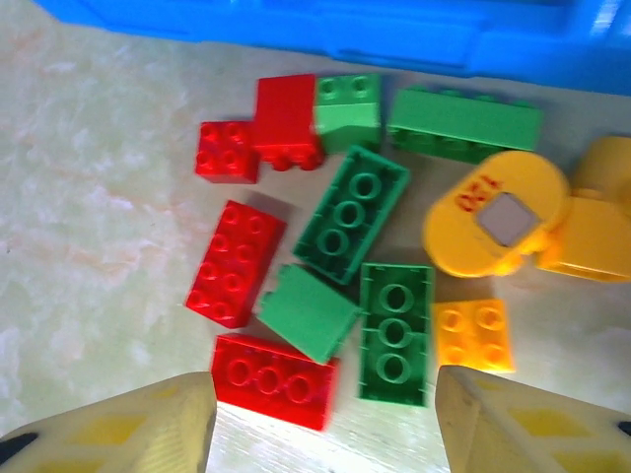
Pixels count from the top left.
Suppose wrapping paper unrolled sideways across the frame reached the curved yellow-orange plastic brick @ (458, 245) first and the green brick @ (314, 317) second. Which edge, right or left, did it start at?
Answer:
Right
Suppose the picture is reflected across a vertical line. Would the curved yellow-orange plastic brick @ (458, 245) then sit to the right or left of the green brick @ (314, 317)?
Answer:
Left
